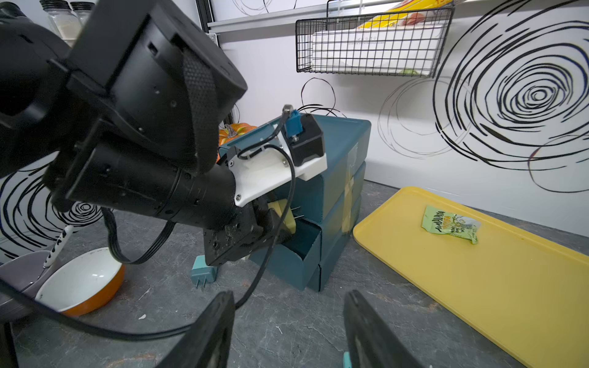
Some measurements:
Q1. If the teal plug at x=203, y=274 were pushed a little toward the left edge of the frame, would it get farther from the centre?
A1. yes

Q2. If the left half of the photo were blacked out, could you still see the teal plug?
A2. no

